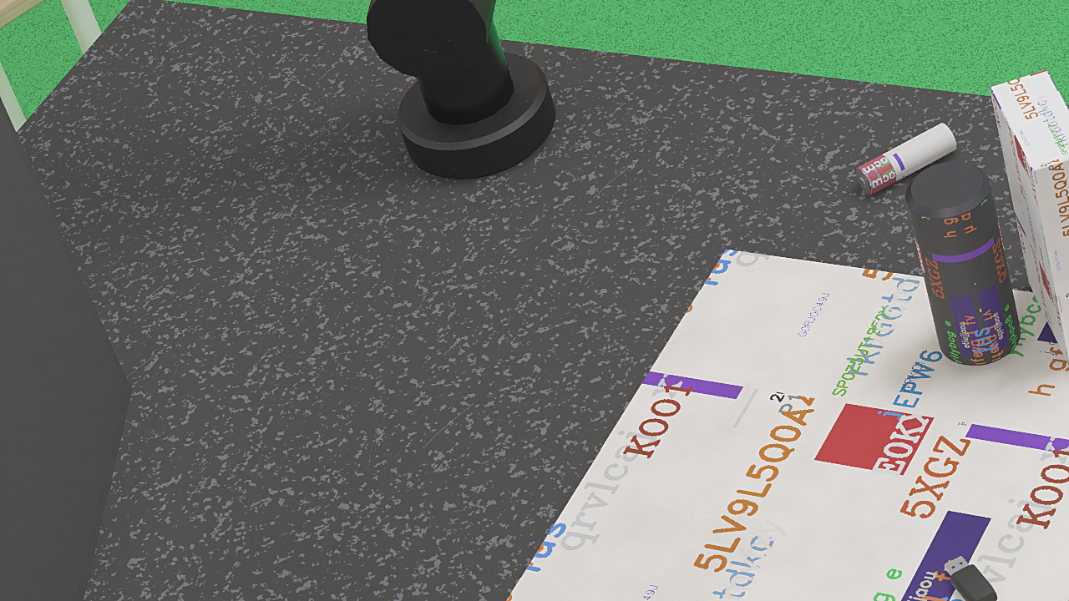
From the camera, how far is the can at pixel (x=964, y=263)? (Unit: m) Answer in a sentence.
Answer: The distance from the camera to the can at pixel (x=964, y=263) is 2.03 metres.
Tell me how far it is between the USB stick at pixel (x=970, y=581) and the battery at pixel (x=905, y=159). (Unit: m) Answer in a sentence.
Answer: The distance separating the USB stick at pixel (x=970, y=581) and the battery at pixel (x=905, y=159) is roughly 0.40 metres.
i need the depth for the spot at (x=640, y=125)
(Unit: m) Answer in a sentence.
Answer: In this image, the depth of the spot at (x=640, y=125) is roughly 2.37 metres.
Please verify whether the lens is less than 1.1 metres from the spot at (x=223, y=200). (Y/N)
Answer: N
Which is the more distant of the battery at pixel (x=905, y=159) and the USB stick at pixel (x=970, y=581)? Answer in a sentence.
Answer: Checking the battery at pixel (x=905, y=159) against the USB stick at pixel (x=970, y=581), the farther from the camera turns out to be the battery.
